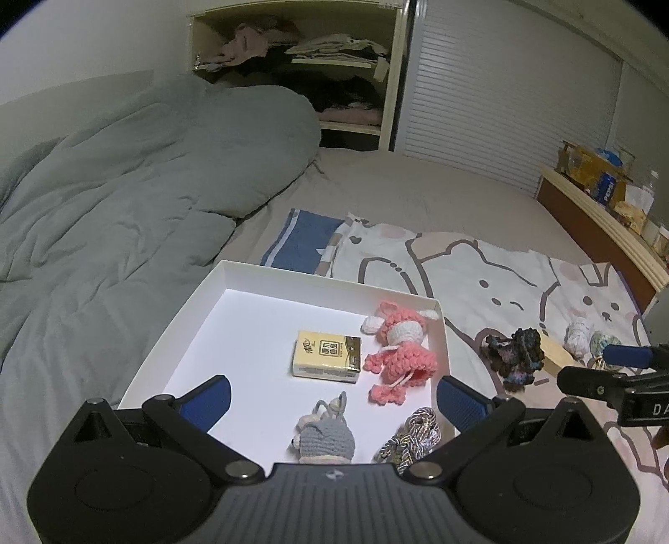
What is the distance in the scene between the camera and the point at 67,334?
0.24m

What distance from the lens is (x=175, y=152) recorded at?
58.3 centimetres

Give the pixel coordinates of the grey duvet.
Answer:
(125, 197)

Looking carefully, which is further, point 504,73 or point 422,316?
point 504,73

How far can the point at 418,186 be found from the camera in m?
0.85

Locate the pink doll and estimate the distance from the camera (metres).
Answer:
[399, 345], 0.349 metres

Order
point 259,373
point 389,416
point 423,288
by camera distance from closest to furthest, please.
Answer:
point 389,416, point 259,373, point 423,288

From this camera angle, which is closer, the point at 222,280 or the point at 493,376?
the point at 493,376

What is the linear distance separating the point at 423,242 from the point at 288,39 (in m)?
1.12

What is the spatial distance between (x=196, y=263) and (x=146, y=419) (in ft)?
1.33

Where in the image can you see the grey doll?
(326, 435)

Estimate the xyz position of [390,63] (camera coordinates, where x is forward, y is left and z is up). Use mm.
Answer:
(815, -188, 823)

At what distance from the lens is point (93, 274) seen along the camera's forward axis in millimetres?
298

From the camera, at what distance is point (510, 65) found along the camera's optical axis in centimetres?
74.0

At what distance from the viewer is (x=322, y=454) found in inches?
9.29

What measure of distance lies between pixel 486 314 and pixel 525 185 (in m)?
0.92

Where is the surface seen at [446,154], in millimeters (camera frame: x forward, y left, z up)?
(1034, -421, 576)

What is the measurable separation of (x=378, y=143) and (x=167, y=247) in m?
0.93

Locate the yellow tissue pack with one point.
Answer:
(327, 355)

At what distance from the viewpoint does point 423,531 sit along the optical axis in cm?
4.2

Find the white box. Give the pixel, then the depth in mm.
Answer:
(200, 306), 377 mm

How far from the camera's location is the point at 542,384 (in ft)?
1.17
